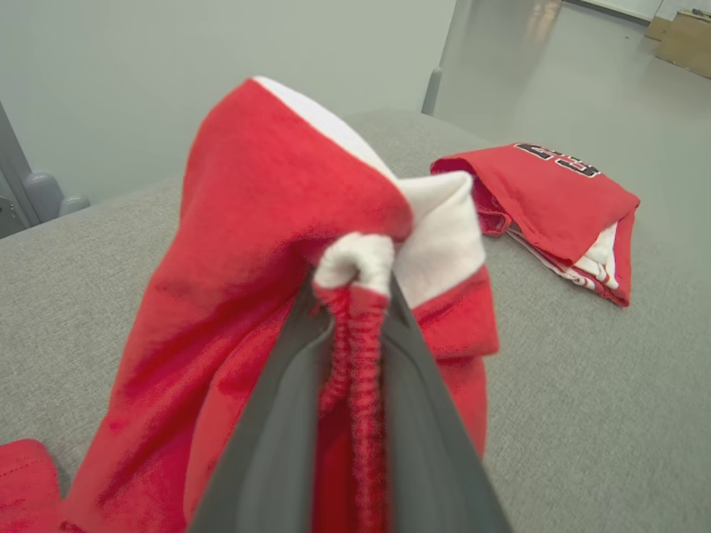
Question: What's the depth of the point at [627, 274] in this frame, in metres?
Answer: About 0.348 m from the camera.

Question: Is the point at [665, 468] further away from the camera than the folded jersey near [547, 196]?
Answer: No

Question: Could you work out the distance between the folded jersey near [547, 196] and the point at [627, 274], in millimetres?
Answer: 95 mm

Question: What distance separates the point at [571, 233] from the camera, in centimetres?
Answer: It's 35.3 cm away.

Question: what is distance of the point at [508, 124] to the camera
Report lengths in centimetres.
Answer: That's 160.2 cm.

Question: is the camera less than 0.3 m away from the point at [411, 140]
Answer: No

